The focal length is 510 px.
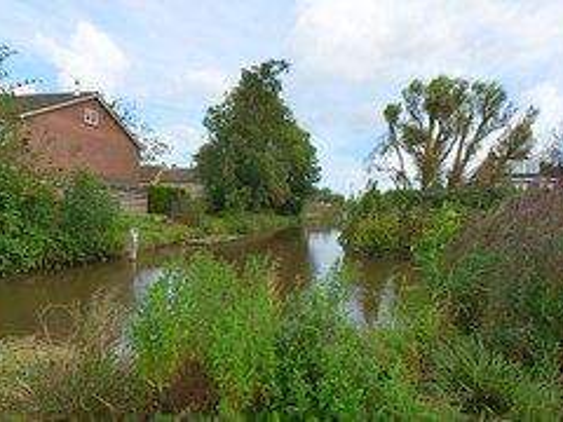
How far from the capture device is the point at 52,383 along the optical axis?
7.07ft

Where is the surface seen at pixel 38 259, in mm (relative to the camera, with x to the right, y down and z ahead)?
(-3856, 771, 8325)

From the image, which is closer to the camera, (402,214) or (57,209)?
(57,209)

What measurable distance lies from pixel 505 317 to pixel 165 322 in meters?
1.75

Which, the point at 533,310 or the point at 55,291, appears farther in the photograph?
the point at 55,291

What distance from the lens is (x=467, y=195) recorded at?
1028cm

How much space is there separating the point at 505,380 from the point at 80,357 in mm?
1894

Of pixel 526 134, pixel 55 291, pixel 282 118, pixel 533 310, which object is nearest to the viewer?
pixel 533 310

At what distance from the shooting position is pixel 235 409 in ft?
5.75

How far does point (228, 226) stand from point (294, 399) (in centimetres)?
1742

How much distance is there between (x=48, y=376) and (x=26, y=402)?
124 millimetres

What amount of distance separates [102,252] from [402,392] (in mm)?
8892

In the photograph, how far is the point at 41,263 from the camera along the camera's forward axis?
850cm

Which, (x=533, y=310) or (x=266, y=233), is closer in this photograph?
(x=533, y=310)

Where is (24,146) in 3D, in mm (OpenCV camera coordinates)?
(-4101, -1040, 8377)

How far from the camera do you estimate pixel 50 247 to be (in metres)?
8.61

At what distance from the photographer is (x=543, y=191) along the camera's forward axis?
3.58m

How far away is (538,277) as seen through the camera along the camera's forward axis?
2.45 meters

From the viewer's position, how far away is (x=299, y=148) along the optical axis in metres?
29.3

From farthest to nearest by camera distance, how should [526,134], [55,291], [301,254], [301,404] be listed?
1. [526,134]
2. [301,254]
3. [55,291]
4. [301,404]

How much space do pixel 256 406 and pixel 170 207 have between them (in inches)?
756

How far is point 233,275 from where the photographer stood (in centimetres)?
251

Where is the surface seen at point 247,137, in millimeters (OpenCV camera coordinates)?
(-1424, -3302, 22685)
